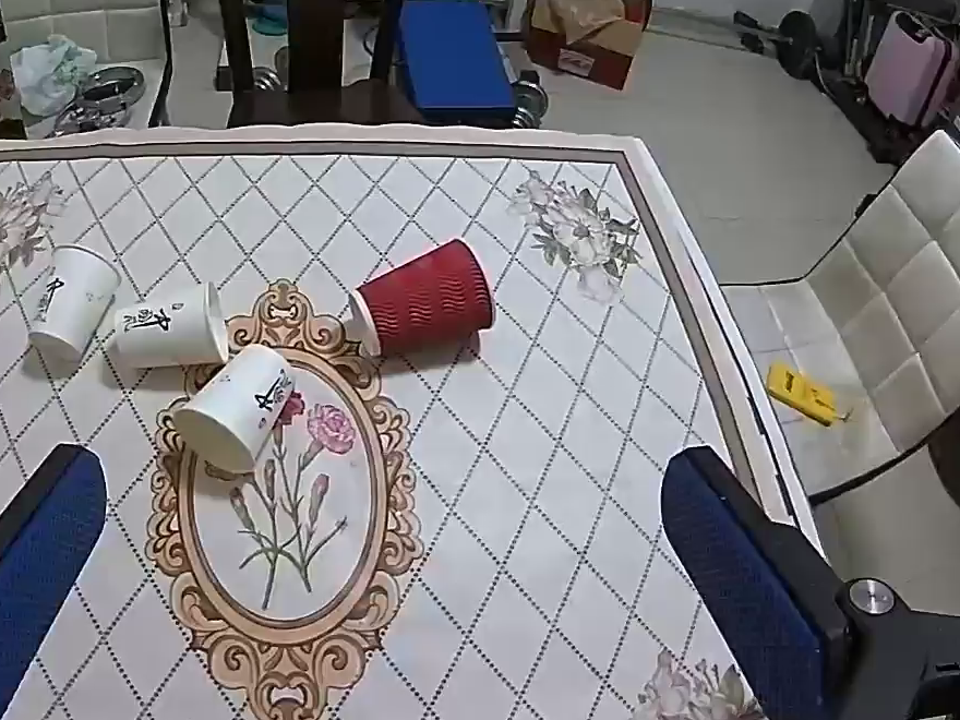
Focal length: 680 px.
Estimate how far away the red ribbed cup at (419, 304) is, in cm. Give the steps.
True size: about 11.6 cm
Opposite edges: (359, 330), (486, 277)
Apparent size = sqrt((486 - 359)^2 + (330 - 277)^2) = 138 px
Depth = focal length * true size / apparent size = 680 * 11.6 / 138 = 57.2 cm
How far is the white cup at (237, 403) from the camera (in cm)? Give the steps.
True size: about 6.0 cm
Opposite edges: (213, 378), (267, 436)
Apparent size = sqrt((267 - 213)^2 + (436 - 378)^2) = 79 px
Depth = focal length * true size / apparent size = 680 * 6.0 / 79 = 51.6 cm
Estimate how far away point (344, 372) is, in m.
0.59
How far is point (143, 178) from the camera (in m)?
0.73
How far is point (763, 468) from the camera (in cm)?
54.1
